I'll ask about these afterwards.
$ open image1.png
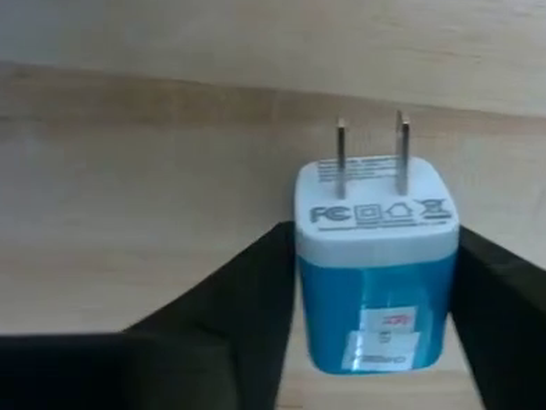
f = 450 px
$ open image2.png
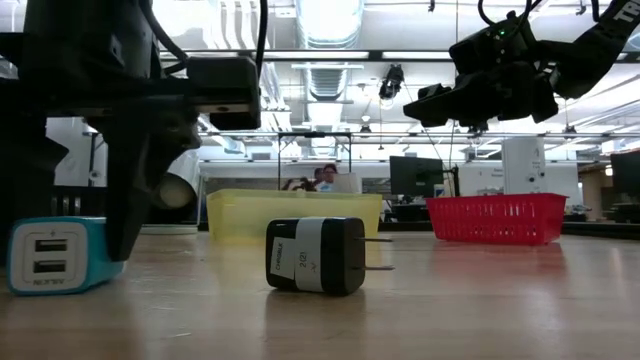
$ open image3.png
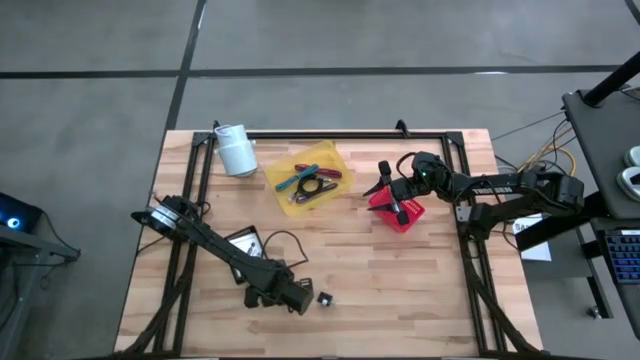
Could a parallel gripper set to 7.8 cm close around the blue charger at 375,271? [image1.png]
Yep.
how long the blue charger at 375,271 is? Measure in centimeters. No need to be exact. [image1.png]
5
